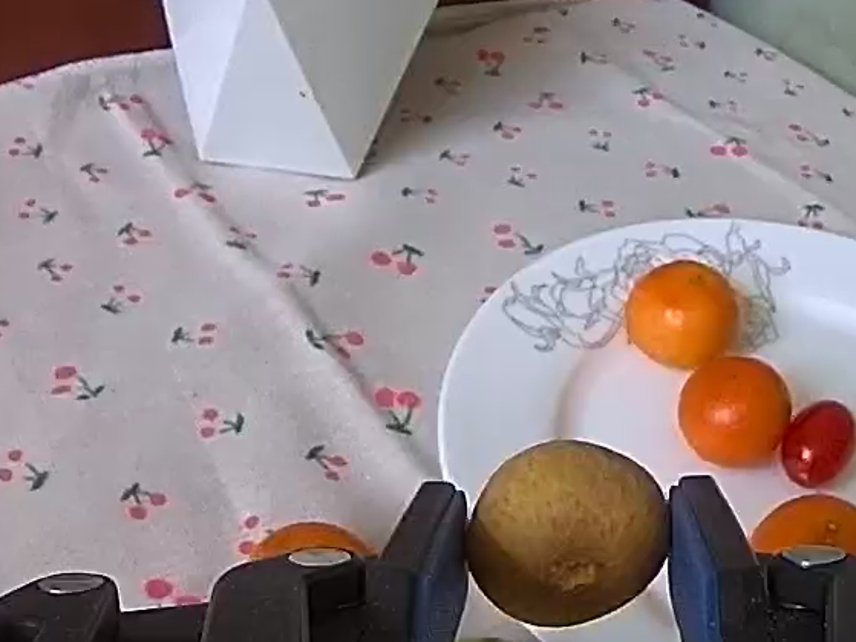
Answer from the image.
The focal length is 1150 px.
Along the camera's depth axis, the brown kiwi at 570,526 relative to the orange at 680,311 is closer.
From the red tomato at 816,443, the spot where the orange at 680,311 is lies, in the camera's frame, 1.3 inches left, 1.3 inches up and 1.0 inches forward.
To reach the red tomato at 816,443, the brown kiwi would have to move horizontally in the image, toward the right.
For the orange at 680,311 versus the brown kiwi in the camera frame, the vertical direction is up.
